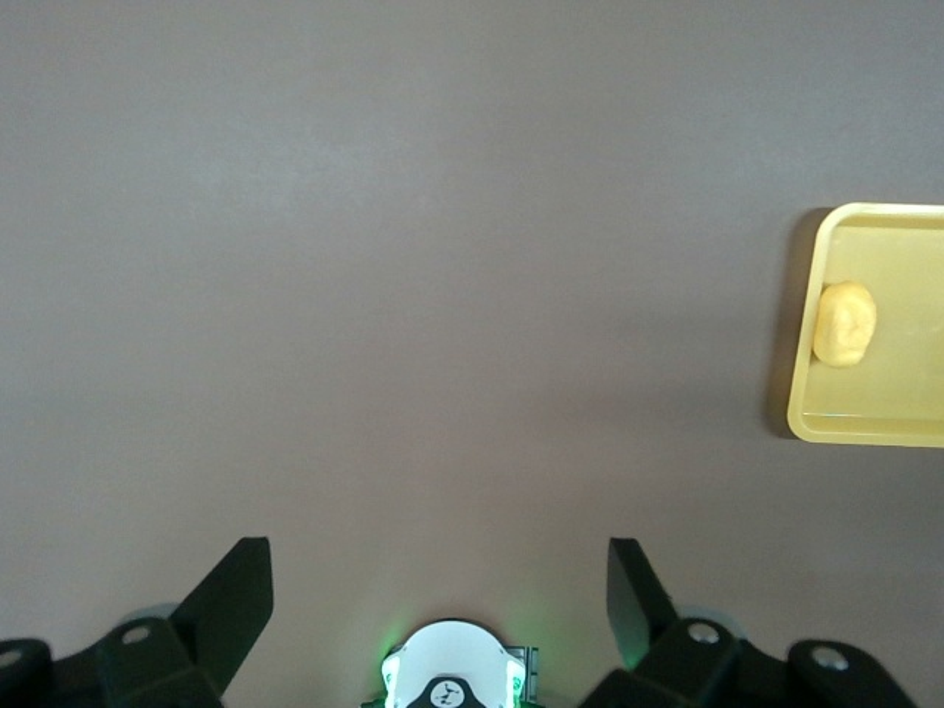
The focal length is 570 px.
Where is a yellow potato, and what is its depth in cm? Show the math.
Pixel: (847, 316)
Opposite edges: (839, 365), (852, 282)
Apparent span = √((852 − 839)² + (365 − 282)²) = 84 px
True span ≈ 8.9 cm
Distance = focal length × true span ÷ apparent span = 570 × 8.9 ÷ 84 = 60.4 cm
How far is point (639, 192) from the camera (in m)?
0.607
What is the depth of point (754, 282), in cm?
62.4
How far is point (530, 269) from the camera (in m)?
0.629
